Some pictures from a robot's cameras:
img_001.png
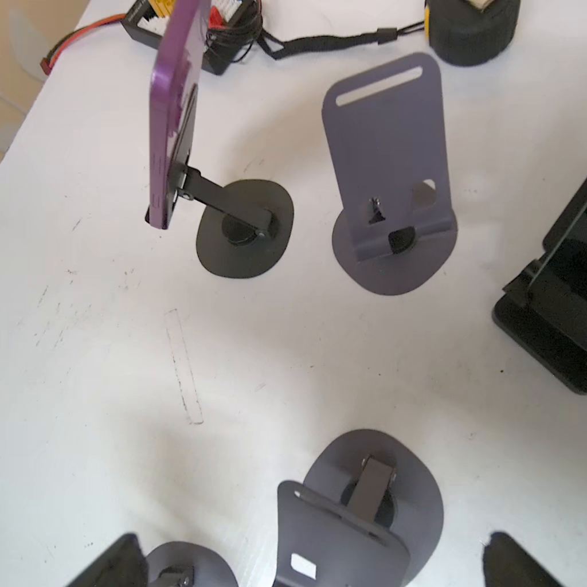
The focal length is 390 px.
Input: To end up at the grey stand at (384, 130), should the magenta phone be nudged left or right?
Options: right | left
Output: right
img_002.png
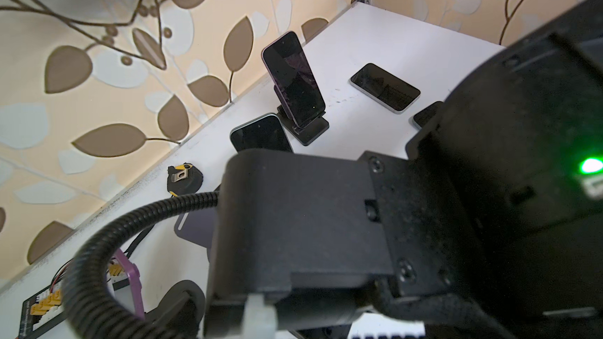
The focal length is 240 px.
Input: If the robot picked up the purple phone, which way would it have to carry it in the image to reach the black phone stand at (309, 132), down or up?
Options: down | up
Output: down
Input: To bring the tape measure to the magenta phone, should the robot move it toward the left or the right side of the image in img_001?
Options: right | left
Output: left
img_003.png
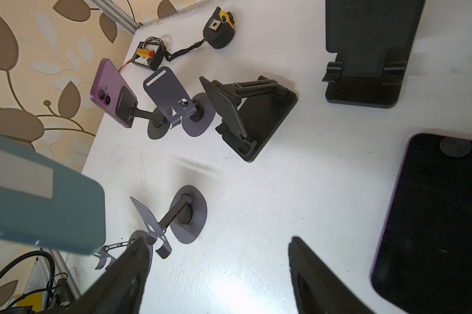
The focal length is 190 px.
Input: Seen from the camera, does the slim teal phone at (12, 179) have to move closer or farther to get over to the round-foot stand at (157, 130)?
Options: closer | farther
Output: farther
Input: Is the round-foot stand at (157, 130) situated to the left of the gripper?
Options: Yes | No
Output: Yes
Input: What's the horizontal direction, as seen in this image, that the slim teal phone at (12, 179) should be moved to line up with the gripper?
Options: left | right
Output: right
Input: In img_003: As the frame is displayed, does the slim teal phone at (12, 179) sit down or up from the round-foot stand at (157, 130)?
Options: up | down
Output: down
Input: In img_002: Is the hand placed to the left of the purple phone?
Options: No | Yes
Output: No
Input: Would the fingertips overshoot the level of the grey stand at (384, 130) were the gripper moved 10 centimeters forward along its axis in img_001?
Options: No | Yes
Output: No
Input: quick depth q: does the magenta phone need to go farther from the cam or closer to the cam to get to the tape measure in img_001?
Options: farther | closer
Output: farther
